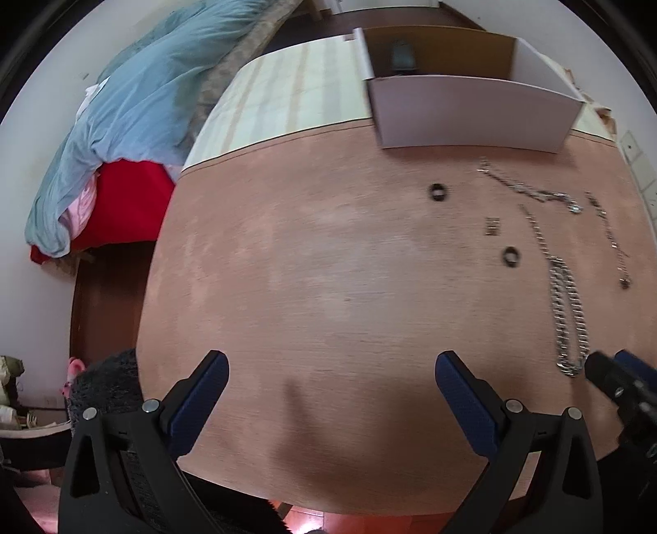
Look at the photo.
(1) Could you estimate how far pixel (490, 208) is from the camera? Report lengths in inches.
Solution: Pixel (490, 208) sits about 5.9 inches away.
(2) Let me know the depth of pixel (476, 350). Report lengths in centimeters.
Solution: Estimated at 13.1 centimeters.
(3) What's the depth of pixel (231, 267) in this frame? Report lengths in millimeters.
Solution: Close to 192 millimeters.
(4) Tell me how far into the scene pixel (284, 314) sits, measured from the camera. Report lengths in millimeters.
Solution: Around 170 millimeters.
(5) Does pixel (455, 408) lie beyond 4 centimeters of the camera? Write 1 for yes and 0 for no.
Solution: 1
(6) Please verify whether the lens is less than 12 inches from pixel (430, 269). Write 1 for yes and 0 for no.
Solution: 1
